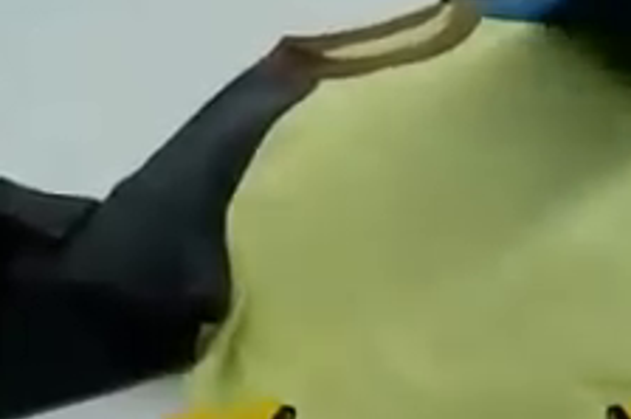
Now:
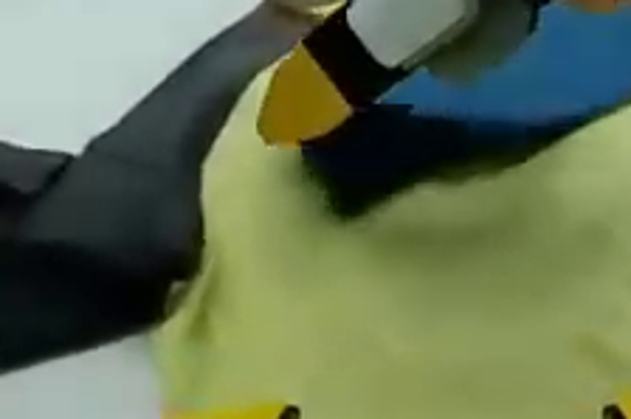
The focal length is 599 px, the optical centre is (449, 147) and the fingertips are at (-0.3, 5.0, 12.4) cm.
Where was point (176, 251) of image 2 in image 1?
[204, 294]
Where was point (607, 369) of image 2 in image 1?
[617, 387]
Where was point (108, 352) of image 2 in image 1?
[141, 392]
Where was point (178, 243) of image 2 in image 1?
[207, 285]
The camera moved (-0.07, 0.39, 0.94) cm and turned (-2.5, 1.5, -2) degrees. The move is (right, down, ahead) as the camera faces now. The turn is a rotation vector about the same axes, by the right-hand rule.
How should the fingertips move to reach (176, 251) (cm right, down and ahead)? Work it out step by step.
Match in image 1: (204, 294)
Lens distortion: too large to triangulate
Depth by eye ≈ 18.0 cm
Right of the camera ≈ -9.0 cm
Down from the camera ≈ 3.4 cm
Offset = (right, down, depth) - fingertips = (-9.0, 3.4, 18.0) - (-0.3, 5.0, 12.4) = (-8.7, -1.6, 5.6) cm
Between the fingers? no
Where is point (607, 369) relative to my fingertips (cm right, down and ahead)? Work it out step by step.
Match in image 1: (617, 387)
Lens distortion: too large to triangulate
Depth by eye ≈ 16.0 cm
Right of the camera ≈ 4.6 cm
Down from the camera ≈ 6.4 cm
Offset = (right, down, depth) - fingertips = (4.6, 6.4, 16.0) - (-0.3, 5.0, 12.4) = (4.9, 1.4, 3.6) cm
Between the fingers? no
